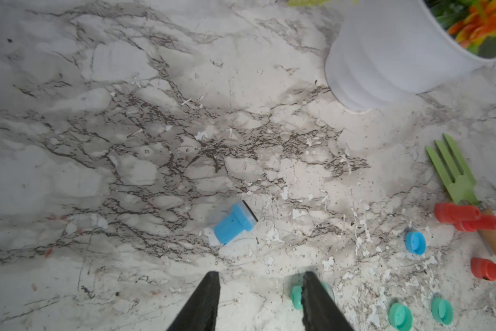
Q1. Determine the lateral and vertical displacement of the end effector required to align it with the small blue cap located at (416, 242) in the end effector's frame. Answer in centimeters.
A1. right: 20; down: 10

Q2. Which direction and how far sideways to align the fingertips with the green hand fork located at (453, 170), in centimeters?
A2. right: 29

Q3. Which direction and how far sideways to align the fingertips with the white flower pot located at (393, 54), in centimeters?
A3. right: 11

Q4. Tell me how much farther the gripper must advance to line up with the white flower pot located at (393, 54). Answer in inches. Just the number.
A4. 5

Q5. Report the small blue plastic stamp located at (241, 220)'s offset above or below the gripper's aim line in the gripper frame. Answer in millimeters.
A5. down: 21

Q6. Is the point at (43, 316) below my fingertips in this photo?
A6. yes

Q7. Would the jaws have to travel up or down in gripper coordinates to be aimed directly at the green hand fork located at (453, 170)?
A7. down

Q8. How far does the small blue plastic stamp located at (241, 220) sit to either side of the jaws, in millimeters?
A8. left: 14

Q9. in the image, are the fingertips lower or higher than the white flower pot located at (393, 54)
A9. lower

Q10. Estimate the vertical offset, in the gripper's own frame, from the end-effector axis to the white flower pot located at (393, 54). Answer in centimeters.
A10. up: 10

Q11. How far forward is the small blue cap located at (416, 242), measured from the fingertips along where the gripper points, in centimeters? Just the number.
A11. 11

